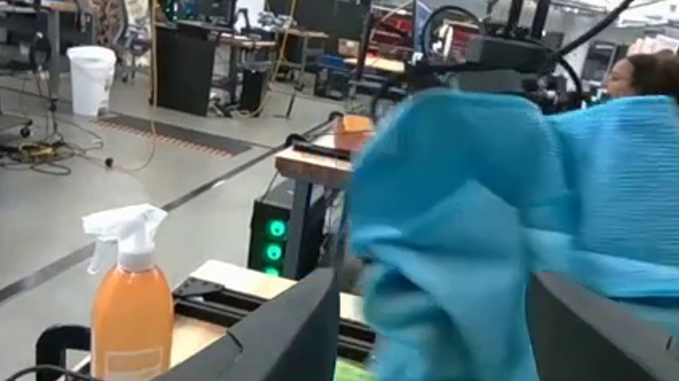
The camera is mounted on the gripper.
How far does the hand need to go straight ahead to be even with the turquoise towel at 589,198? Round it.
9 centimetres.
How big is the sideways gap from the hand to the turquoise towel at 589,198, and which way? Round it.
7 centimetres to the right.
